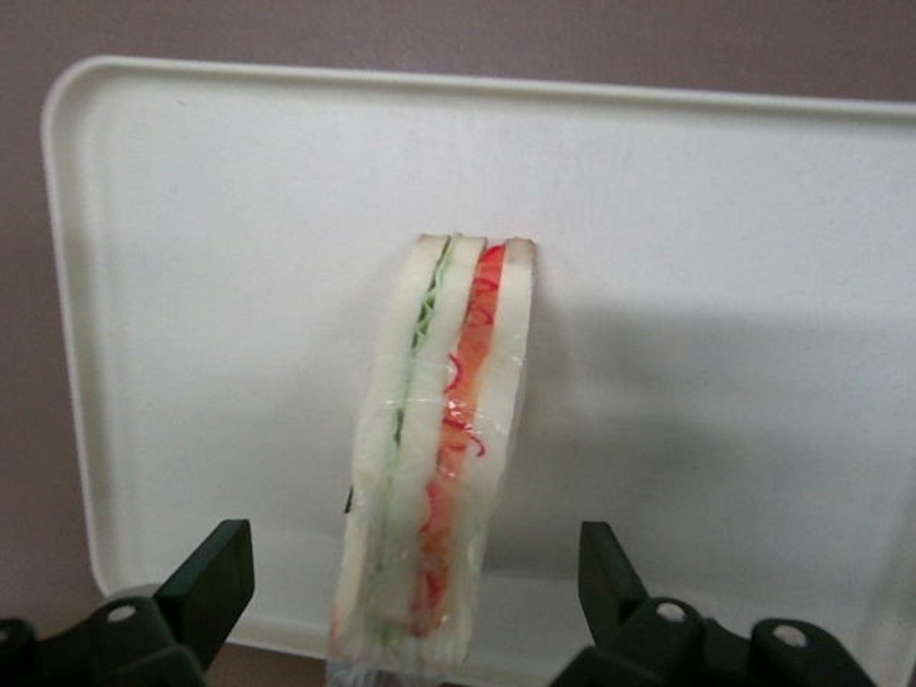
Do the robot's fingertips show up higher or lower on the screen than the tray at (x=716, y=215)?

Lower

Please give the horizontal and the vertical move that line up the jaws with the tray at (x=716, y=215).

Right: 10.7 cm / up: 9.4 cm

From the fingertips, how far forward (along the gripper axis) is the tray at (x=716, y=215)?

Around 5.8 cm

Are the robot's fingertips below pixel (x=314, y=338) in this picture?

Yes

